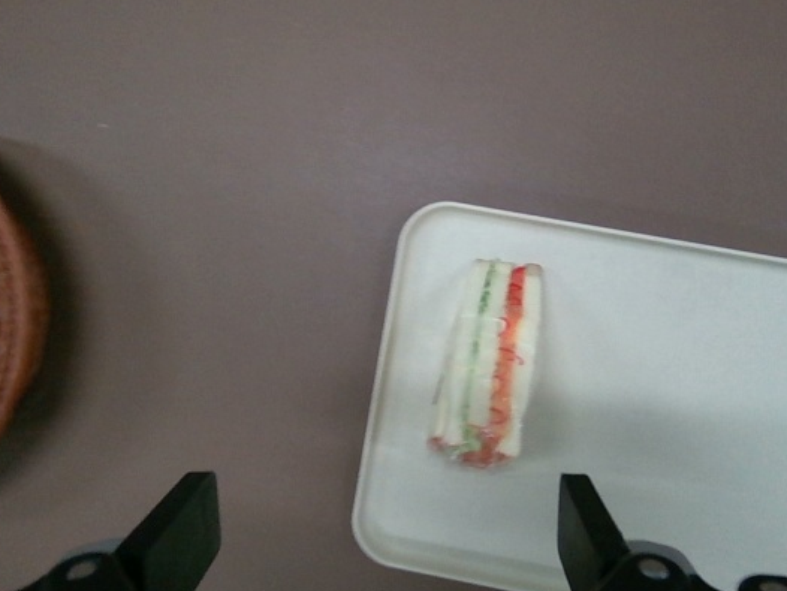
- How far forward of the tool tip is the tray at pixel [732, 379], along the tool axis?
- About 23.4 centimeters.
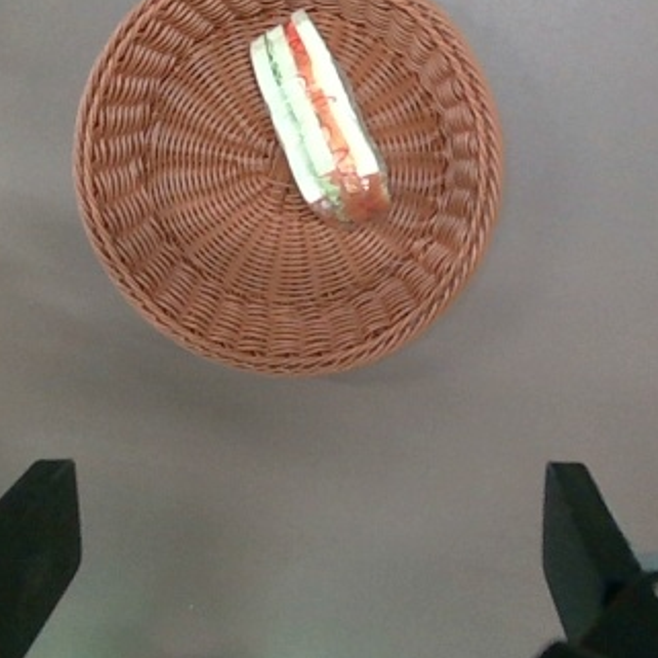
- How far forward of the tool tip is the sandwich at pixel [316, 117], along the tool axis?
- About 34.0 centimeters.
